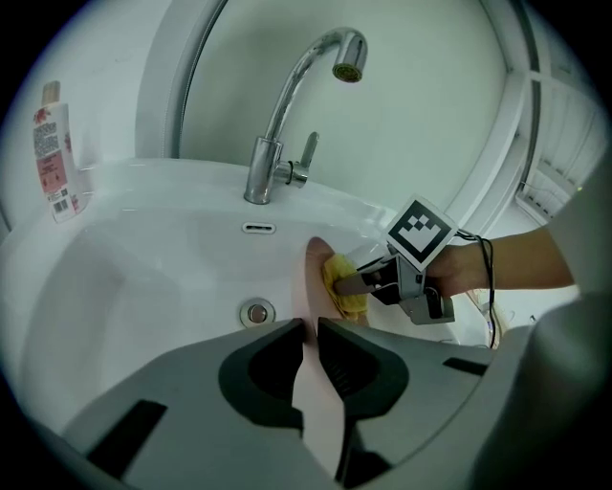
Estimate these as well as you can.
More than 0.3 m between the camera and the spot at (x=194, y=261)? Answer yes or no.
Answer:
No
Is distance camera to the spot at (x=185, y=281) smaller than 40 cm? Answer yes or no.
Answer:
Yes
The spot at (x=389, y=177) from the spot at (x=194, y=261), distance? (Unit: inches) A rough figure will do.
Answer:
27 in
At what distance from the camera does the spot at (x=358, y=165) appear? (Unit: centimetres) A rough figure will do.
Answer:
46 cm
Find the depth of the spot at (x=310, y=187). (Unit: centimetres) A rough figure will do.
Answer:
31 cm
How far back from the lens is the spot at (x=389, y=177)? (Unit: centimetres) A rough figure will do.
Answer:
52 cm
